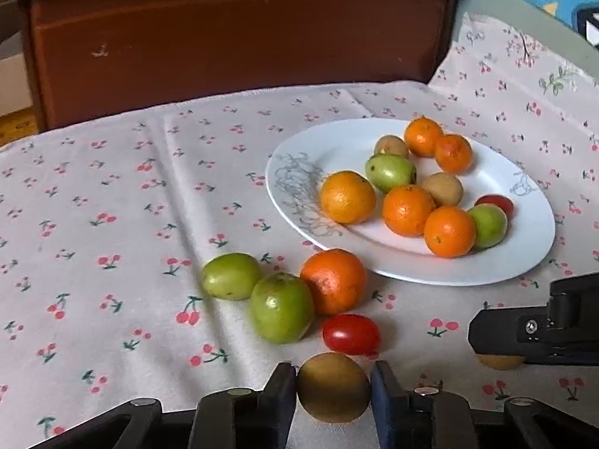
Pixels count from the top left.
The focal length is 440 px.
Measured point to point, the green fruit at pixel (282, 301) and the plate at pixel (324, 149) are 17.8 centimetres apart.
The real width of the green fruit at pixel (282, 301) is roughly 2.9 centimetres.
